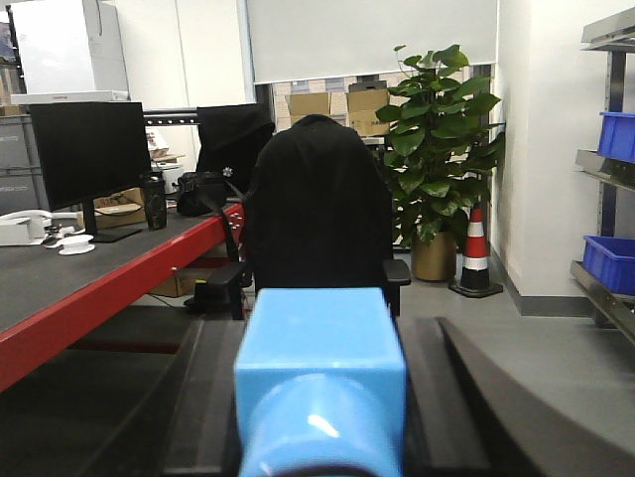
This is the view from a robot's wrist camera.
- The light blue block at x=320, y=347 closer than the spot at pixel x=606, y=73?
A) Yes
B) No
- A
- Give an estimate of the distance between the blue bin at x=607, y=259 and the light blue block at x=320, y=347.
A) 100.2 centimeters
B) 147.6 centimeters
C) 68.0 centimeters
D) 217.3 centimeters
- D
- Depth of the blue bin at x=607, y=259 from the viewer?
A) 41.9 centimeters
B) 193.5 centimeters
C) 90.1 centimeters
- B
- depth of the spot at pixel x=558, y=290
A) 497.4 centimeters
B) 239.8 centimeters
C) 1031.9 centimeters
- B
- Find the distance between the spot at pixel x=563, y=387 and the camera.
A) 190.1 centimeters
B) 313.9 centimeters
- A
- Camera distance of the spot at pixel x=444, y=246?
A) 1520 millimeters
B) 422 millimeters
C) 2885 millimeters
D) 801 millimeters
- C
